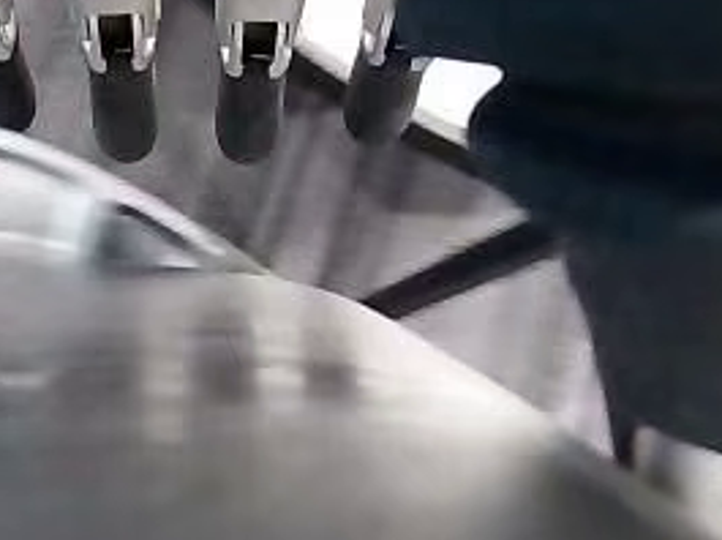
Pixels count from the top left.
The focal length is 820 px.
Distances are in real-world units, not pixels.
Prompt: Please give distance of the point at (x=93, y=451) from the point at (x=709, y=514).
Response: About 3.3 in

Prompt: What is the Euclidean distance between the point at (x=44, y=358) and the point at (x=570, y=372)?
Response: About 25.8 in

Prompt: Depth to the point at (x=712, y=143), please.
Response: About 2.8 in

Prompt: How far off is the point at (x=709, y=514) from whoever took this picture?
Response: About 4.6 in

Prompt: How much distance separates the camera from the point at (x=44, y=358)?
Response: About 5.8 in

Prompt: Estimate how far from the lens the point at (x=562, y=489) is.
Response: About 4.7 in

Prompt: Is the distance from the camera to the point at (x=570, y=372) smaller than the distance from the camera to the point at (x=50, y=399)? Yes or no?
Response: No

Prompt: What distance is the point at (x=93, y=451) from the camera at?
Response: About 4.5 in

